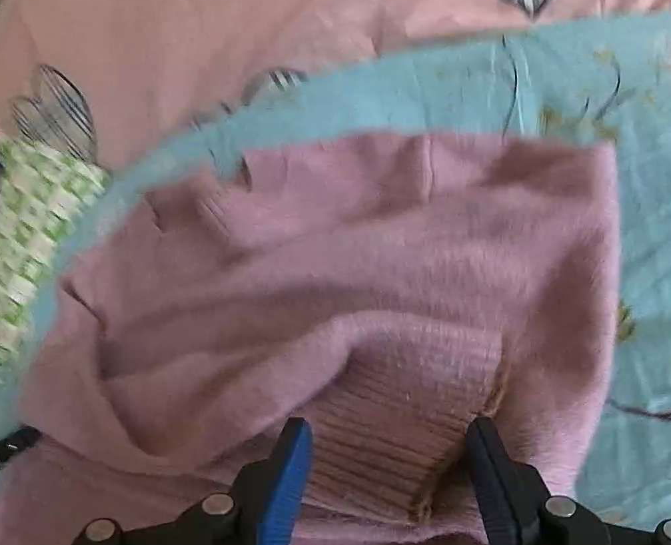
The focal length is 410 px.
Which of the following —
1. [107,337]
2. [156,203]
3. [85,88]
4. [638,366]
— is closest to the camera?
[638,366]

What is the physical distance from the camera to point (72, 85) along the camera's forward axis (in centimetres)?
40.1

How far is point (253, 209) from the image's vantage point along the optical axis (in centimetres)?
24.0

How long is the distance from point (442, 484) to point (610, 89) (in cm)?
23.4

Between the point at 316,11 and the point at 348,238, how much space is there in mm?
245

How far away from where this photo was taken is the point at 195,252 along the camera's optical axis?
26.4 centimetres

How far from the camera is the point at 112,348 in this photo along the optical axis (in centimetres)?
27.3

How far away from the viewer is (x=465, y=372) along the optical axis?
5.14 inches

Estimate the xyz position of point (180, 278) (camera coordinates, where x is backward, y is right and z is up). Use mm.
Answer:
(-264, -105, -2)

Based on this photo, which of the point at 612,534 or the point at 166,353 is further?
the point at 166,353

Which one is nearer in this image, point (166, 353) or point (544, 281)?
point (544, 281)

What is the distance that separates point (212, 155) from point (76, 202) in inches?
11.95

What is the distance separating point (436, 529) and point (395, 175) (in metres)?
0.174

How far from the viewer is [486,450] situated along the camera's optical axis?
8.9 centimetres

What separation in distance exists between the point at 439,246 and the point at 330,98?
0.194 metres

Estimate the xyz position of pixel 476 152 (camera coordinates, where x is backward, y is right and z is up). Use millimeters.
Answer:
(-206, 74, 67)

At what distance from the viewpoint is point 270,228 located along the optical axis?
0.228 meters

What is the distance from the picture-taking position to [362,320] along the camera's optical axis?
15.6 centimetres

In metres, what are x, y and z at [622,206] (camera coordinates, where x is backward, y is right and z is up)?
(-0.156, 0.132, 0.035)

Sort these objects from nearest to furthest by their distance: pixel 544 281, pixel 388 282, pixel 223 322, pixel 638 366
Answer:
pixel 638 366 < pixel 544 281 < pixel 388 282 < pixel 223 322

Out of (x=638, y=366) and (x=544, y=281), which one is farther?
(x=544, y=281)

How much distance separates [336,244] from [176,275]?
5.12 inches

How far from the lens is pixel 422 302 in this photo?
167 mm
